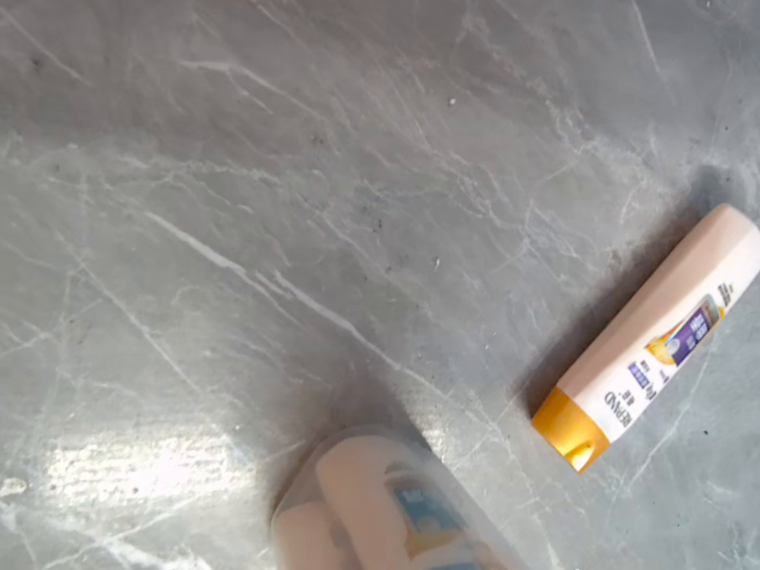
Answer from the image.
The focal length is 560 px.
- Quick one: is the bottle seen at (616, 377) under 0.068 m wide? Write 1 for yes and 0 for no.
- 1
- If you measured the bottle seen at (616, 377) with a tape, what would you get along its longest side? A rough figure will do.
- 0.12 m
